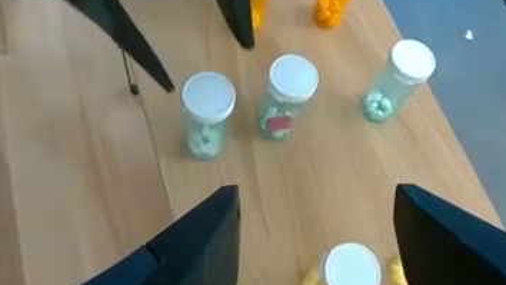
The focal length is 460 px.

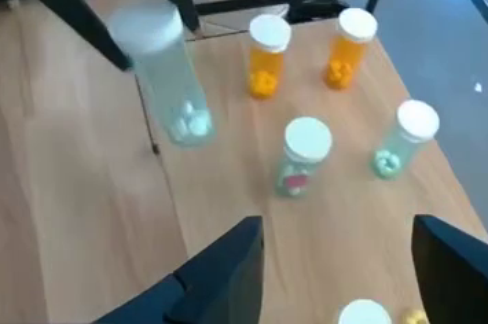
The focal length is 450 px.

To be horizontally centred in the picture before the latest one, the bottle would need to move left.
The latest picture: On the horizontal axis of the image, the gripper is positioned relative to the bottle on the right.
